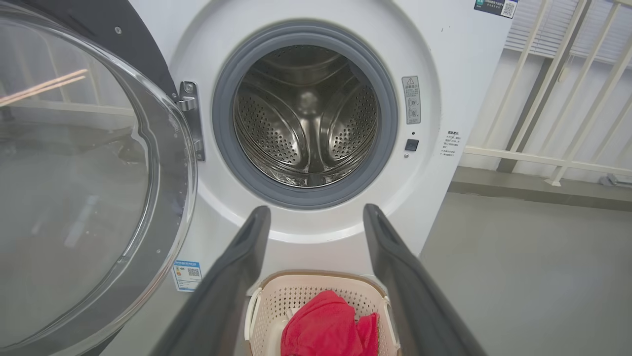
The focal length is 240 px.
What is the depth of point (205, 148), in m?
0.47
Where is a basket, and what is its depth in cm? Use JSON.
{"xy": [288, 289], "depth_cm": 60.5}
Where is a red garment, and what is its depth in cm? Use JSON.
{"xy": [323, 333], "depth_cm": 48.7}
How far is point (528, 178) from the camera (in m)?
1.59
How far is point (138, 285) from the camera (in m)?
0.29
